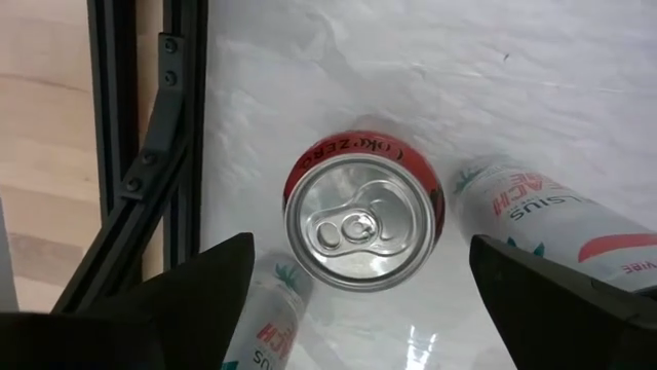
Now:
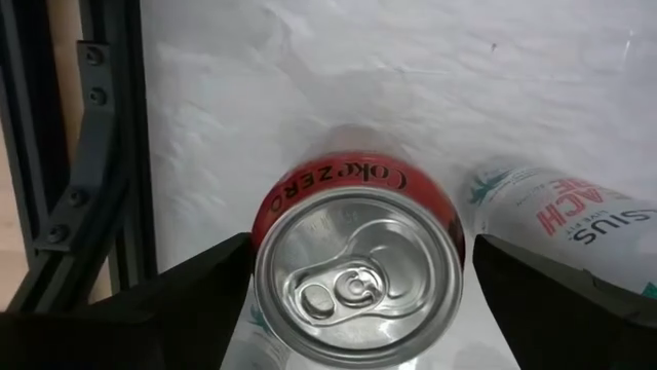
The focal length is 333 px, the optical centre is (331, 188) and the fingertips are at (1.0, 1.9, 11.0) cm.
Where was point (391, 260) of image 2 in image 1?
[385, 211]
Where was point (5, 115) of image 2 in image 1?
[97, 88]
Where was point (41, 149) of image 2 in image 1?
[121, 118]
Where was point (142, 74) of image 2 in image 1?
[204, 62]
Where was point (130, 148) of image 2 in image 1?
[191, 122]
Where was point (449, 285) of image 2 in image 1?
[426, 234]
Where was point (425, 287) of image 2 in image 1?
[408, 233]
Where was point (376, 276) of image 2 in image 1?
[372, 221]
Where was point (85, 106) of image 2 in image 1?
[159, 85]
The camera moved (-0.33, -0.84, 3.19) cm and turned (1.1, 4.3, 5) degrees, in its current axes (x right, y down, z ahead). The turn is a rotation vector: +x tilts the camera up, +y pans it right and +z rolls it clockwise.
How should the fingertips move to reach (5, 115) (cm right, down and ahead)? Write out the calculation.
Same point in image 1: (97, 88)
Lens distortion: small
Corrected for the turn = (97, 88) rotated by (-1.1, -4.3, -5) degrees = (51, 112)
Shift in x = 51 - 5 = 46 px
Pixels from centre = 51 - 331 = -280 px
Depth = (focal length * move right - pixels from centre * move ahead) / shift = (333 * (-0.33) - (-280) * 3.19) / 46 = (-109.89 - (-893.2)) / 46 = 783.31 / 46 = 17.0 cm
Right of the camera ~ -16.8 cm
Down from the camera ~ -3.7 cm
From the fingertips = (right, down, depth) - fingertips = (-16.8, -3.7, 17.0) - (1.0, 1.9, 11.0) = (-17.8, -5.6, 6.0) cm
Would closing now pinch that exact spot? no
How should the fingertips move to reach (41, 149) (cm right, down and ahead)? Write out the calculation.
Same point in image 1: (121, 118)
Lens distortion: small
Corrected for the turn = (121, 118) rotated by (-1.1, -4.3, -5) degrees = (80, 142)
Shift in x = 80 - 41 = 39 px
Pixels from centre = 80 - 331 = -251 px
Depth = (focal length * move right - pixels from centre * move ahead) / shift = (333 * (-0.33) - (-251) * 3.19) / 39 = (-109.89 - (-800.69)) / 39 = 690.8 / 39 = 17.7 cm
Right of the camera ~ -15.6 cm
Down from the camera ~ -2.1 cm
From the fingertips = (right, down, depth) - fingertips = (-15.6, -2.1, 17.7) - (1.0, 1.9, 11.0) = (-16.6, -4.0, 6.7) cm
Would closing now pinch that exact spot? no
